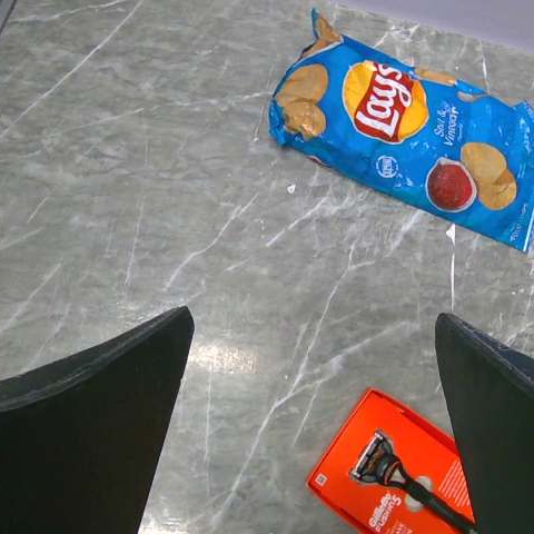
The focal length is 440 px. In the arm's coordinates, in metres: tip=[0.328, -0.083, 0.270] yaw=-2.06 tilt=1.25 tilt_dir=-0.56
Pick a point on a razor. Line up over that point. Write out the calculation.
Razor: pixel (378, 466)
Spot straight below the gripper: (263, 390)
Offset right in the image ≈ 0.098 m
Offset up in the image ≈ -0.061 m
Image right, in the arm's axes = (cos(yaw), sin(yaw)) = (cos(-2.06), sin(-2.06)) = (-0.470, -0.883)
Image up, in the arm's axes = (-sin(yaw), cos(yaw)) = (0.883, -0.470)
Move = offset right * image right + offset up * image up = 0.098 * (-0.470, -0.883) + (-0.061) * (0.883, -0.470) = (-0.100, -0.058) m
New position = tip + move = (0.328, -0.083) + (-0.100, -0.058) = (0.228, -0.141) m
Distance to move = sqrt((-0.100)^2 + (-0.058)^2) = 0.116 m
Lined up before moving (within 0.02 m)? 0.116 >= 0.02, so no
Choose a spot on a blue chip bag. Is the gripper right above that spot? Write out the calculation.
Blue chip bag: pixel (415, 134)
Spot straight below the gripper: (263, 390)
Offset right in the image ≈ 0.137 m
Offset up in the image ≈ 0.258 m
Image right, in the arm's axes = (cos(yaw), sin(yaw)) = (cos(-2.06), sin(-2.06)) = (-0.470, -0.883)
Image up, in the arm's axes = (-sin(yaw), cos(yaw)) = (0.883, -0.470)
Move = offset right * image right + offset up * image up = 0.137 * (-0.470, -0.883) + 0.258 * (0.883, -0.470) = (0.163, -0.242) m
New position = tip + move = (0.328, -0.083) + (0.163, -0.242) = (0.491, -0.325) m
Distance to move = sqrt(0.163^2 + (-0.242)^2) = 0.292 m
Lined up (within 0.02 m)? 0.292 >= 0.02, so no
